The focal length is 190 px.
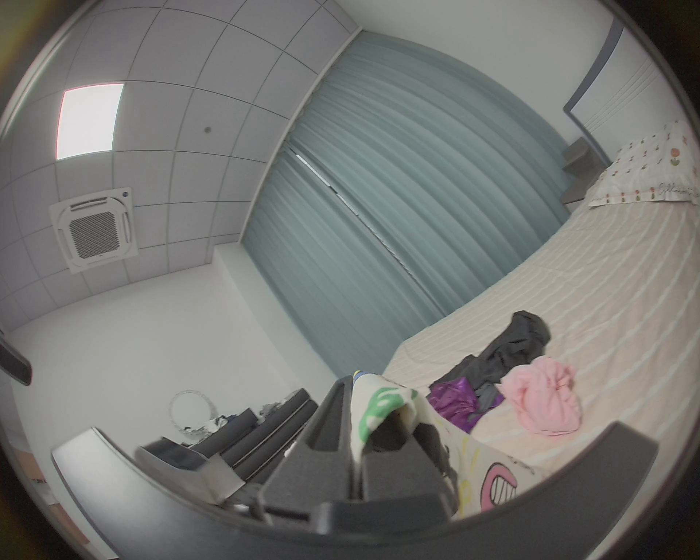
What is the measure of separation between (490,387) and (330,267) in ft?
5.711

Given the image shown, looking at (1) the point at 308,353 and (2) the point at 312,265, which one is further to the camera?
(1) the point at 308,353

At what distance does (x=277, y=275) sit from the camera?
2494 mm

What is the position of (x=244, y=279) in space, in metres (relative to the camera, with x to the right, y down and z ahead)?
(-1.488, -0.018, 2.474)

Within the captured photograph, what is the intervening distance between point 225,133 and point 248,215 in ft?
4.191

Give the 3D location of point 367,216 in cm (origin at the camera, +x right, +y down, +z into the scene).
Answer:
(16.1, -56.1, 161.5)

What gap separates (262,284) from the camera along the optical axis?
260.8 centimetres

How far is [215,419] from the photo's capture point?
4.606ft

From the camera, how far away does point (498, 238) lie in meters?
1.122

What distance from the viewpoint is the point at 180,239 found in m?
1.908

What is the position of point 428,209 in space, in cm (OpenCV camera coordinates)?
(60.7, -54.9, 134.1)

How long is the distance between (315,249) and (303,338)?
4.107 feet

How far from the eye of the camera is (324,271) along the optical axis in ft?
6.657

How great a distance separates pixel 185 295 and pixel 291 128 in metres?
2.580

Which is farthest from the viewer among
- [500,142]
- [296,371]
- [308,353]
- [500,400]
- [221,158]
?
[308,353]

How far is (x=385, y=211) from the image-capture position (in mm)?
1523

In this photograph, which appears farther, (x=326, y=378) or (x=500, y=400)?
(x=326, y=378)

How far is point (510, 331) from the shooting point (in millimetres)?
412

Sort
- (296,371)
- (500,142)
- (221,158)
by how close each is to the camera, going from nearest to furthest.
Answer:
(500,142) → (221,158) → (296,371)

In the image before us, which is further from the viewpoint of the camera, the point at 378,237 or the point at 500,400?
the point at 378,237

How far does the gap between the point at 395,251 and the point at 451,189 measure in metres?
0.668

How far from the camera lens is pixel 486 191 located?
1.087 m

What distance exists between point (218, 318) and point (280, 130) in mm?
2528
